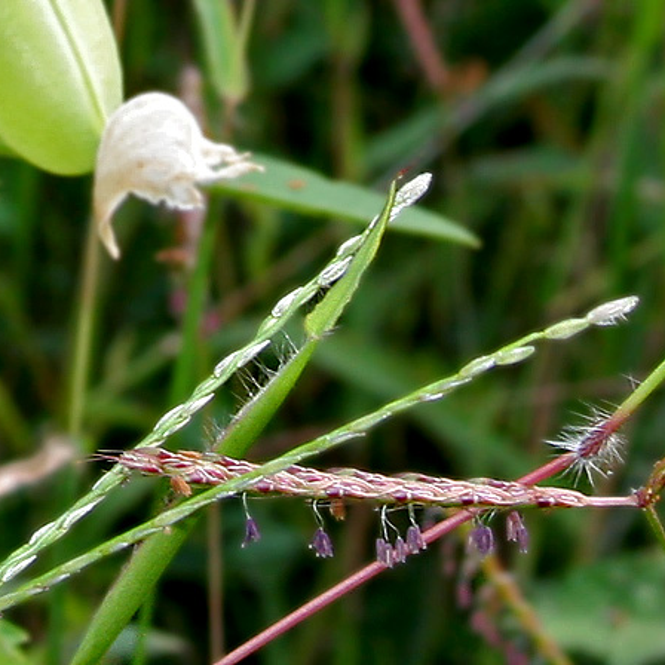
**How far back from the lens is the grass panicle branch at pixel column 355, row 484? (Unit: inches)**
5.5 inches

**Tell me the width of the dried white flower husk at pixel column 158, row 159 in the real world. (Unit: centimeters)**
1.1 centimeters

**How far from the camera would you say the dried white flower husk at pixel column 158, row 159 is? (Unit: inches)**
7.1 inches

